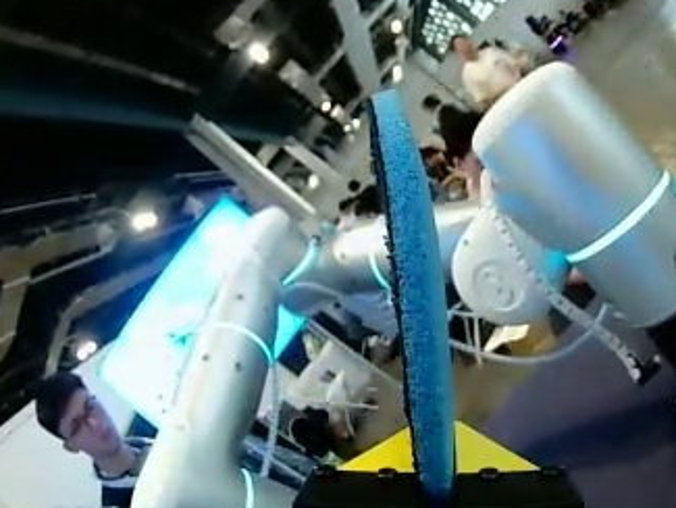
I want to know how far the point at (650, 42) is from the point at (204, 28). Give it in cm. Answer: They're about 605.4 centimeters apart.
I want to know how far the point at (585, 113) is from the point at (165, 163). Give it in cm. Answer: They're about 787.7 centimeters apart.
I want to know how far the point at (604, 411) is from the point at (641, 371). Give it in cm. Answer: They're about 46.3 centimeters apart.
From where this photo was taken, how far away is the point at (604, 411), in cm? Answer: It's roughly 61.6 centimeters from the lens.
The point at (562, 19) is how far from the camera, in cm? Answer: Looks like 607.9 centimeters.
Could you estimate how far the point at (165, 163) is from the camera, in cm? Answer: Roughly 724.7 centimeters from the viewpoint.
